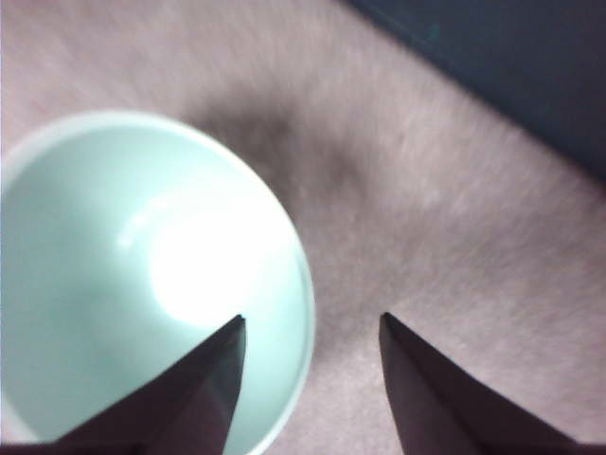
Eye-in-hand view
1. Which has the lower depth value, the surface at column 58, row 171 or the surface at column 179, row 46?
the surface at column 58, row 171
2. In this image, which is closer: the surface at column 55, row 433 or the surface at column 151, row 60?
the surface at column 55, row 433
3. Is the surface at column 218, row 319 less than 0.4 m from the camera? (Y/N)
Y
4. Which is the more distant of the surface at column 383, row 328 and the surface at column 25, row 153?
the surface at column 25, row 153
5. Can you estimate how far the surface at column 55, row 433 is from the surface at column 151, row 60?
0.150 m
